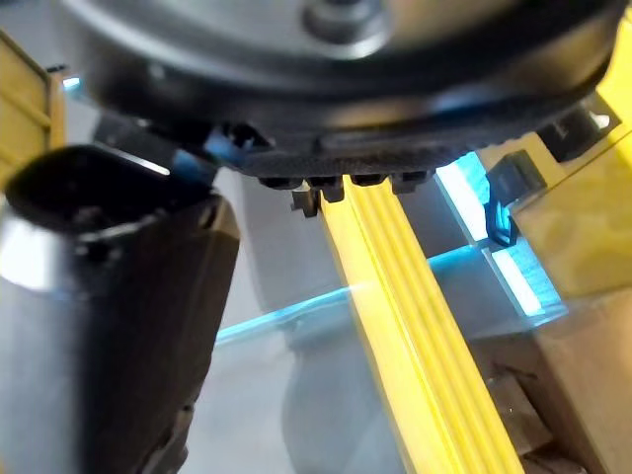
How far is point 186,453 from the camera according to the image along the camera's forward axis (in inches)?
3.80

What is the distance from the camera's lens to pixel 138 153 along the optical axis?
5.9 centimetres

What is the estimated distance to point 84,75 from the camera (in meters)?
0.05

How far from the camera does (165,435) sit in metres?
0.07

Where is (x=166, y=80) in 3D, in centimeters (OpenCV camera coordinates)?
(-2.4, -2.6, 4.7)

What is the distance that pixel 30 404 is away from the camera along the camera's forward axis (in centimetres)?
4.8

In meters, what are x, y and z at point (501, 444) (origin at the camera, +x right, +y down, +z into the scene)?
(0.128, 0.141, 0.213)

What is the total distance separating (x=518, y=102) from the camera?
0.05 meters

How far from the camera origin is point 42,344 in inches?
1.78

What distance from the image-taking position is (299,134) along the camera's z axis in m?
0.06

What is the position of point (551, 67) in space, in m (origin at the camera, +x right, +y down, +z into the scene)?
(0.036, -0.028, 0.046)

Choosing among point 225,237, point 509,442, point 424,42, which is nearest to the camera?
point 424,42

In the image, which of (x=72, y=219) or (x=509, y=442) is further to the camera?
(x=509, y=442)

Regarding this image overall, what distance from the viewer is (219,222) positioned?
0.07 m

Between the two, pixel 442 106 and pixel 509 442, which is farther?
pixel 509 442

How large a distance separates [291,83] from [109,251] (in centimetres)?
3.8

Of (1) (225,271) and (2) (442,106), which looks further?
(1) (225,271)

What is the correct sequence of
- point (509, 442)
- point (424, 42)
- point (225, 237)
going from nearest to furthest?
point (424, 42)
point (225, 237)
point (509, 442)

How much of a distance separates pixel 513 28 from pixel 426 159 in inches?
1.05

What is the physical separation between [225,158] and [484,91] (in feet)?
0.16

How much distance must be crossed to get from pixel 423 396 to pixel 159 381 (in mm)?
218

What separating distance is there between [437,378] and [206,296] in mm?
208
